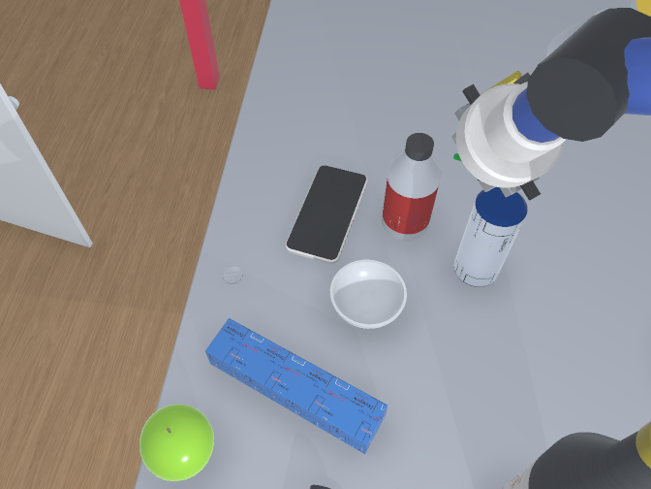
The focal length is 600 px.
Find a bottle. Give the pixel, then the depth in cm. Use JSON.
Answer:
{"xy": [411, 189], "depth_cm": 69.0}

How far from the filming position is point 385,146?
86.4 cm

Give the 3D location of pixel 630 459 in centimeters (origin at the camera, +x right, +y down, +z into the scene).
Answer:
(17.8, 12.6, 36.6)

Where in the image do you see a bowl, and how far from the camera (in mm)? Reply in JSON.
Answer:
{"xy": [368, 294], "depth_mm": 729}

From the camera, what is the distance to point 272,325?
710 mm

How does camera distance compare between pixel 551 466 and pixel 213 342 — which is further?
pixel 213 342

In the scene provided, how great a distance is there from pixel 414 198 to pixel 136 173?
113.5 centimetres

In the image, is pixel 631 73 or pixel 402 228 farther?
pixel 402 228

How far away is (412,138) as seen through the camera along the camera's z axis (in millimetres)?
672

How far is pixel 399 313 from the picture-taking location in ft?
2.252

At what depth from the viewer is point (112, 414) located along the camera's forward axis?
127.2 centimetres

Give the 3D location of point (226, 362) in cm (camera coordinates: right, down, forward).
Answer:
(-10.7, 12.6, 64.4)

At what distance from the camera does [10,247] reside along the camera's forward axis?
1.505m

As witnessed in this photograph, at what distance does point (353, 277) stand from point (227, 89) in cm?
124.4

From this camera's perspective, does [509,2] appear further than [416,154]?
Yes

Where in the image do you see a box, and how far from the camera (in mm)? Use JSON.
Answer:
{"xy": [297, 385], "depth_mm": 630}

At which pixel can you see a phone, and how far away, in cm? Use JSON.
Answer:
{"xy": [326, 214], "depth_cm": 78.8}

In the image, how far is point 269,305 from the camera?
0.725 meters

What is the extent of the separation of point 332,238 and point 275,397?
22.0 cm

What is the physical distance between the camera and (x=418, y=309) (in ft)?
2.371

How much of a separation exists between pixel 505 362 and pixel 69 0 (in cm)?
202.4
